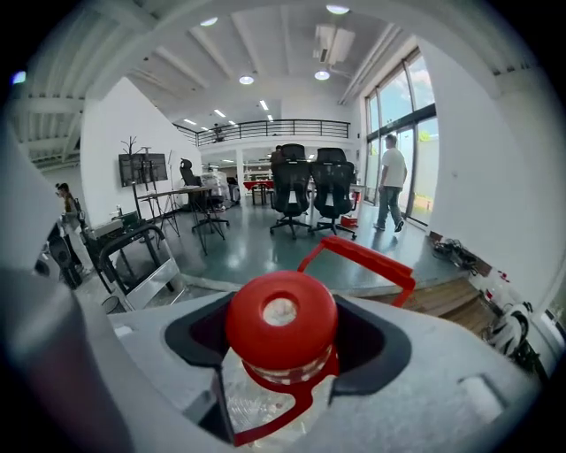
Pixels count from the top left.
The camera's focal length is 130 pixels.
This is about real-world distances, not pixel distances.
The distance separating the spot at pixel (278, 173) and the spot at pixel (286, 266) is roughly 1.08 meters.
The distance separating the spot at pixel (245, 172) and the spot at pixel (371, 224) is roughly 5.68 meters.
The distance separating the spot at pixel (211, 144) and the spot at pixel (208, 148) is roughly 0.26 meters.
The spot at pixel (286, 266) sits 1.25 meters from the camera.
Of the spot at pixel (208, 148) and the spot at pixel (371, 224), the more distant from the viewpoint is the spot at pixel (208, 148).
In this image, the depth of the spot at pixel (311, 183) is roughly 1.80 meters.
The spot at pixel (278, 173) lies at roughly 1.54 meters from the camera.
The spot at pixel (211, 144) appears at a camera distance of 5.26 meters.
